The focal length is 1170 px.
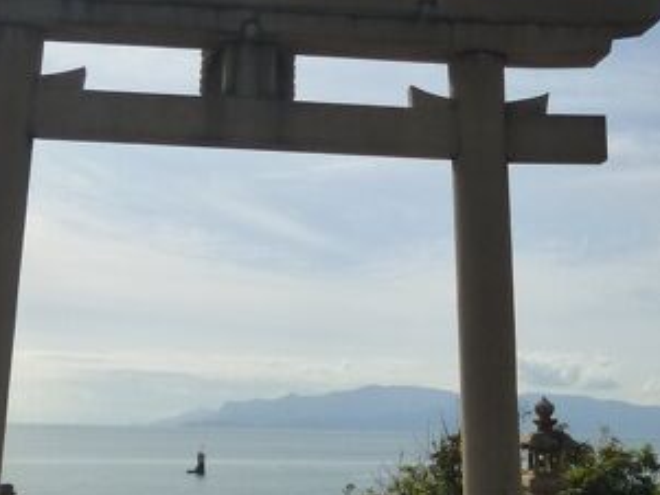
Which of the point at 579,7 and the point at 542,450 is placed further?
the point at 542,450

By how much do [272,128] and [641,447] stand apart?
1277 centimetres

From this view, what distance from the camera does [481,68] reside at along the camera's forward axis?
10593mm

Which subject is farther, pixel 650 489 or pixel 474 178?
pixel 650 489

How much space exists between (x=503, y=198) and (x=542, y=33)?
1627 millimetres

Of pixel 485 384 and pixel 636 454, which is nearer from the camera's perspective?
pixel 485 384

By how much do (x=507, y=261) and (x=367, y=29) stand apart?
245 centimetres

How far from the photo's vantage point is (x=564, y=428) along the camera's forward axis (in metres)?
14.0

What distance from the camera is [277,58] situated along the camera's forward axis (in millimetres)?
10508

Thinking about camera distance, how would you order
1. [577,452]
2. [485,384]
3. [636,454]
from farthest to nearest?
[636,454] → [577,452] → [485,384]

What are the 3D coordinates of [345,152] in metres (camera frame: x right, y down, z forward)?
(0.14, -0.86, 10.46)

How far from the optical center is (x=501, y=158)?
10416 mm

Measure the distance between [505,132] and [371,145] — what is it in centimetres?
123

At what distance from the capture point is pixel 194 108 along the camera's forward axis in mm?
10284

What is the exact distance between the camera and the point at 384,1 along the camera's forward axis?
1050cm

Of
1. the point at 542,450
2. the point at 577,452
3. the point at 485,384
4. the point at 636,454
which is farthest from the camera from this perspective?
the point at 636,454

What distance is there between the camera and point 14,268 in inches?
391

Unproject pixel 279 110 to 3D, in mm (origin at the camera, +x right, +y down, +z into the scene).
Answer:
(-443, -1214, 10321)

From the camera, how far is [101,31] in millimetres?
10472

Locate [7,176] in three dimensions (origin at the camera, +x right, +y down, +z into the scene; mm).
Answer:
(-2725, -607, 9975)

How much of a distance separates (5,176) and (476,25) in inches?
172

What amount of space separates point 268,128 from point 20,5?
239 centimetres

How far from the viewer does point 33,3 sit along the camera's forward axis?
10.2 metres
